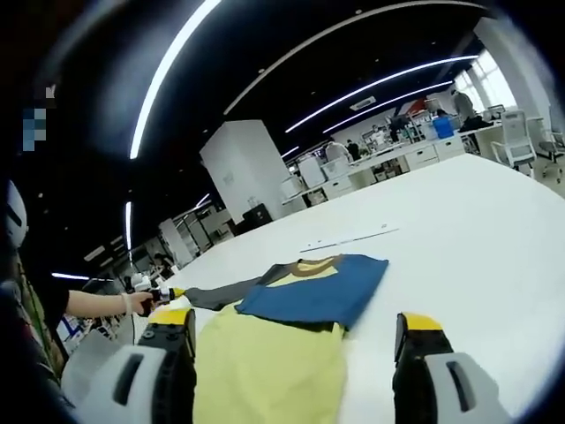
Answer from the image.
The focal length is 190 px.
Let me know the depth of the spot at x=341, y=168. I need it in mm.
Roughly 2294 mm from the viewpoint.
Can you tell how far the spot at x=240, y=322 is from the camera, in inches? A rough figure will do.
The camera is 13 in from the spot at x=240, y=322.
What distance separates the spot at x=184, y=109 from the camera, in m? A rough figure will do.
Somewhere near 2.07 m.
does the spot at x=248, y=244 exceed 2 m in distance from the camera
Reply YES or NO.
NO
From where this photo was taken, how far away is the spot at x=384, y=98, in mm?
The camera is 4332 mm from the spot at x=384, y=98.
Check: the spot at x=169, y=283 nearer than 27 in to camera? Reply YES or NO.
NO
